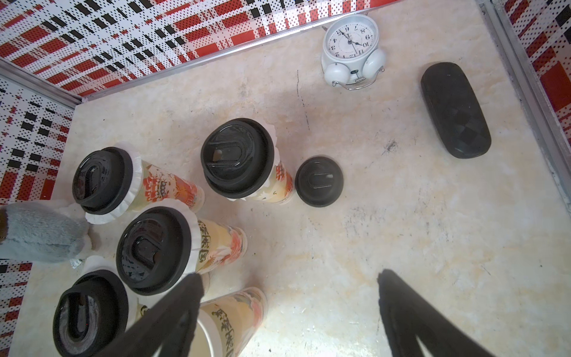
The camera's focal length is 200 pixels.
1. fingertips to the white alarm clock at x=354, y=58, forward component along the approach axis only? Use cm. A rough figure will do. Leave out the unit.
36
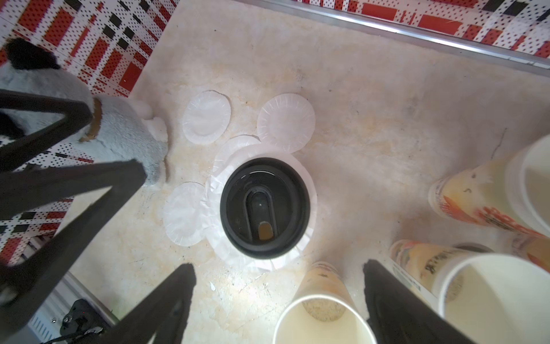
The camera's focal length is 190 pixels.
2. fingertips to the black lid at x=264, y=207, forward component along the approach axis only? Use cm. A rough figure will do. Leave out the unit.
8
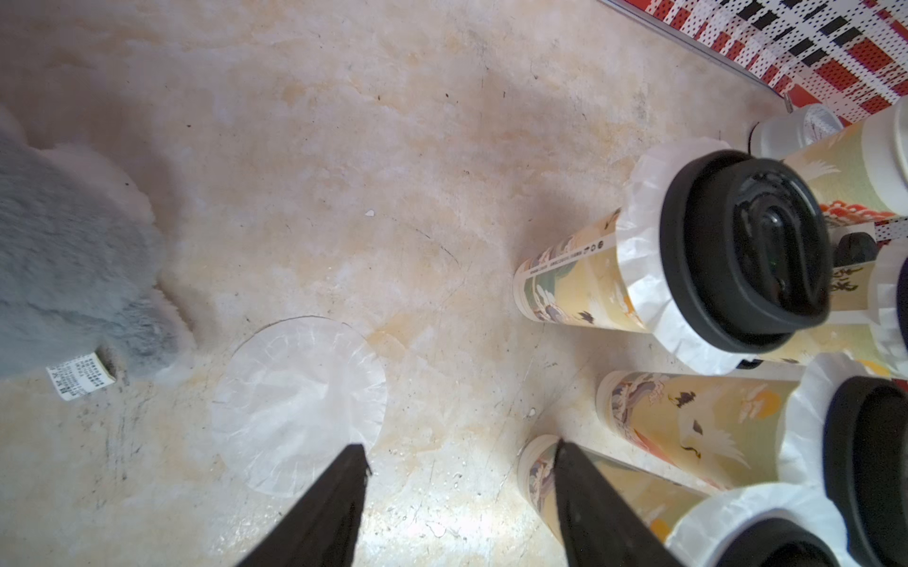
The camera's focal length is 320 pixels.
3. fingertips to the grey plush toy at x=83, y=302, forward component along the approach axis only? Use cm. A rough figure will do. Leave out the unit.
8
